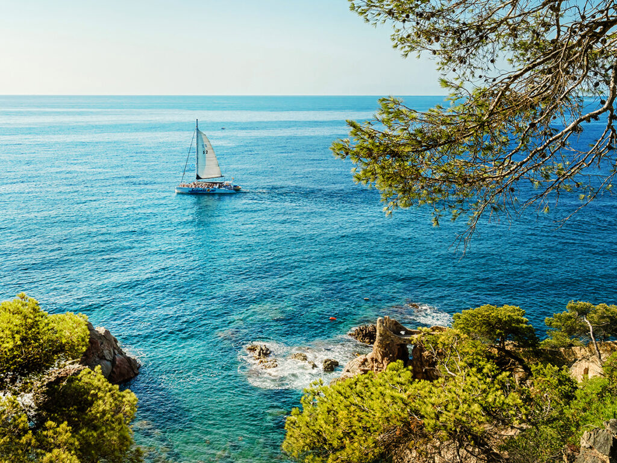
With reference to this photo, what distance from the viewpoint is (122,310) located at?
5031 cm

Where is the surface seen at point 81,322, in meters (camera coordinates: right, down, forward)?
(-11.68, 4.69, 21.45)

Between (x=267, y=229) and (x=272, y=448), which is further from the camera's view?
(x=267, y=229)

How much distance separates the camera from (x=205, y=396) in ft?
123

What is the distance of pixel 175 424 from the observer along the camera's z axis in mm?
34344

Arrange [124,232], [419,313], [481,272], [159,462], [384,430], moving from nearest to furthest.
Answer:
1. [384,430]
2. [159,462]
3. [419,313]
4. [481,272]
5. [124,232]

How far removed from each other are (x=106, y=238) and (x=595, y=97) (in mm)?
72964

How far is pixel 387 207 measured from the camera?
45.8 feet

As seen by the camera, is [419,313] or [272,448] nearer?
[272,448]

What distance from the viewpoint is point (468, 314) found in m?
34.7

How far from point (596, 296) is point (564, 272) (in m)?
7.29

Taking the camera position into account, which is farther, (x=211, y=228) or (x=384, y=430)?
(x=211, y=228)

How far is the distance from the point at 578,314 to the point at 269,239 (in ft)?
156

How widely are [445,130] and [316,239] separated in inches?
2372

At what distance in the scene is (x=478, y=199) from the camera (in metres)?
13.9

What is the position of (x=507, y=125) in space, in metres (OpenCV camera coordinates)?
(6.66, -3.57, 14.01)

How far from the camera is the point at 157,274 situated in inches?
2344

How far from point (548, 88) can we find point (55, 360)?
2254cm

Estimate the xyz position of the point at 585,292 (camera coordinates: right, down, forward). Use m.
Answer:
(34.15, 7.54, 51.53)

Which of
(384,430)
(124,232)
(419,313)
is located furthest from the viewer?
(124,232)

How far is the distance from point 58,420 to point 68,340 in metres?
3.49

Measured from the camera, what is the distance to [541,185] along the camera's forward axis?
45.2 ft

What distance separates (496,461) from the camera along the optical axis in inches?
757
